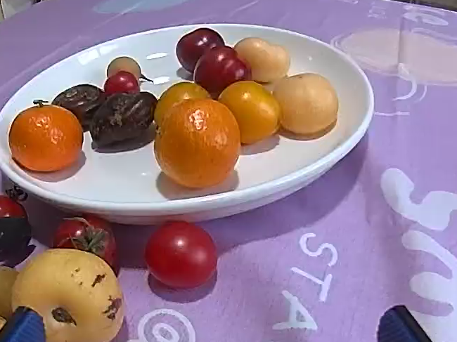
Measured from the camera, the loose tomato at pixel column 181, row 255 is 18.5 centimetres away.
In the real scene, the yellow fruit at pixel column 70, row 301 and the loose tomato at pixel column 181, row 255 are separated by 5.3 centimetres, point to point.
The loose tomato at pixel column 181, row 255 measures 3.3 centimetres across.
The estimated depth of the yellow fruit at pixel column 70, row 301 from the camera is 15.4 centimetres.
